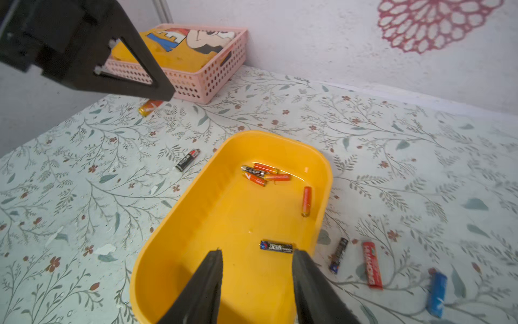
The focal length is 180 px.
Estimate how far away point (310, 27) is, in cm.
43.8
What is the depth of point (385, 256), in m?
0.229
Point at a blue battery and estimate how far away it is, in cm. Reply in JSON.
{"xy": [439, 279], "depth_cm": 20.3}
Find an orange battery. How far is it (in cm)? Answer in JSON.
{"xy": [306, 199], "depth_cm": 27.3}
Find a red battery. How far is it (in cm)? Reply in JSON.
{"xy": [369, 247], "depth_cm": 22.4}
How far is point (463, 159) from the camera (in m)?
0.300
